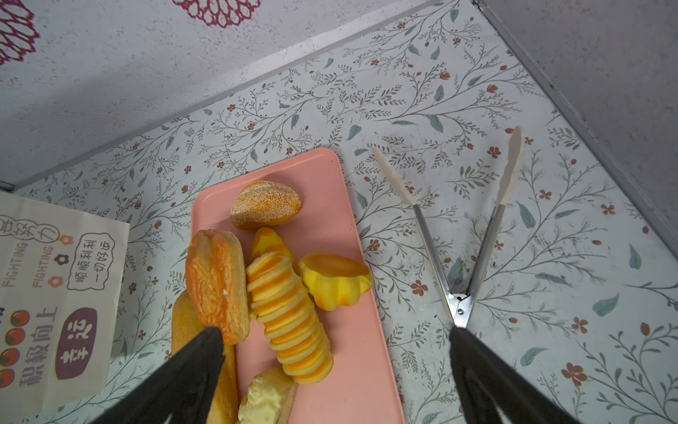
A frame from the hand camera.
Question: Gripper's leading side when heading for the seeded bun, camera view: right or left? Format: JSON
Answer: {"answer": "left"}

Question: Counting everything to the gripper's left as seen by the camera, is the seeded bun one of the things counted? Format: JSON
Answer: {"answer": "yes"}

